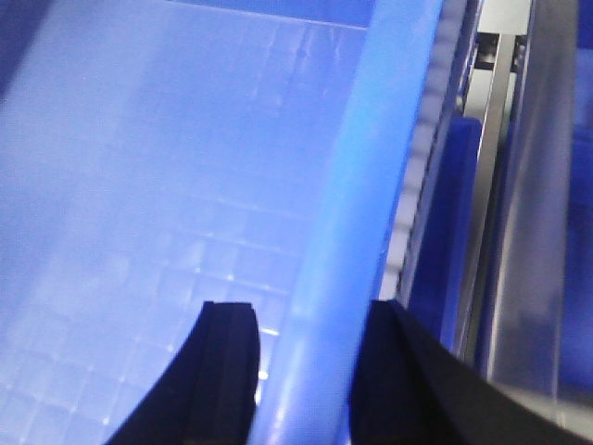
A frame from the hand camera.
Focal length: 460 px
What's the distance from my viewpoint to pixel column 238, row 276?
25.9 cm or so.
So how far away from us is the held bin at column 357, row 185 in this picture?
Looks like 10.8 cm.
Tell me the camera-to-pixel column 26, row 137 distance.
It's roughly 30.8 cm from the lens.
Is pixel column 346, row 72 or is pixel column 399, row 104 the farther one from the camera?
It would be pixel column 346, row 72.
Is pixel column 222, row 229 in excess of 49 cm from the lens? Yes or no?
no
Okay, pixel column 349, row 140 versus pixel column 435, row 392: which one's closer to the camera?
Pixel column 435, row 392 is nearer.
